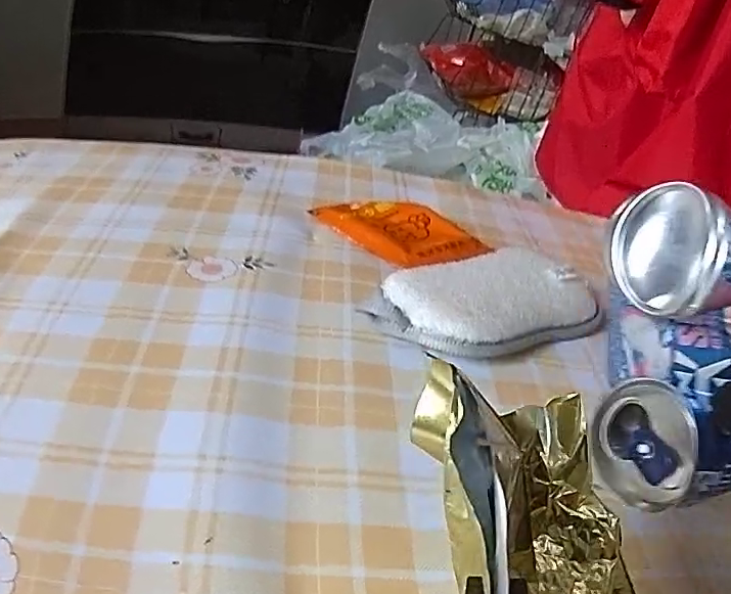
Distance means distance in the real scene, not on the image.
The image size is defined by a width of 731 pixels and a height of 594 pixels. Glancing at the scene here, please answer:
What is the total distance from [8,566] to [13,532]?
16mm

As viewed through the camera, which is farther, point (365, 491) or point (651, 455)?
point (365, 491)

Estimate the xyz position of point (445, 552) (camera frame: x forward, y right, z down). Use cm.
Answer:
(22.5, 2.9, 9.7)

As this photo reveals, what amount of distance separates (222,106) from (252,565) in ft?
6.154

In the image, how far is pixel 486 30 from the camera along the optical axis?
1.254 metres

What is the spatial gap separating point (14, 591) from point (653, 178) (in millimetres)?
647

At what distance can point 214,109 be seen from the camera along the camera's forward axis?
74.77 inches

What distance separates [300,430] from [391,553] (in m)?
0.072

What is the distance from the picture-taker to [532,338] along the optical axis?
0.356 m

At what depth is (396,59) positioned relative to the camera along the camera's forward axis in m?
1.474

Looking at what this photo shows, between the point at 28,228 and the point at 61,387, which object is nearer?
the point at 61,387

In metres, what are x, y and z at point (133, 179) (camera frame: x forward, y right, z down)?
(0.474, -0.186, -0.099)

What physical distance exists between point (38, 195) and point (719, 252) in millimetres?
444

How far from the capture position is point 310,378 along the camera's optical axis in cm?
30.2

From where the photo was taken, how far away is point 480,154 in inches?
46.33

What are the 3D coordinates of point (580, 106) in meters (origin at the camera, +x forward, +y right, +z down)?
(0.808, 0.279, -0.272)

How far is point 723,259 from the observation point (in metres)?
0.183

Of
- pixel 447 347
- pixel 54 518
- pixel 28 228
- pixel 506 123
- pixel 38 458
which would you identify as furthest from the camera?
pixel 506 123

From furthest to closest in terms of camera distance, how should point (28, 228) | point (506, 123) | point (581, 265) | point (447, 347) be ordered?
1. point (506, 123)
2. point (581, 265)
3. point (28, 228)
4. point (447, 347)

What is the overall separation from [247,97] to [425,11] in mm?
586

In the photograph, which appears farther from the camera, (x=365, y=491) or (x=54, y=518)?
(x=365, y=491)

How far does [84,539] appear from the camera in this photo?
0.666 ft

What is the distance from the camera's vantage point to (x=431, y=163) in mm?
1184
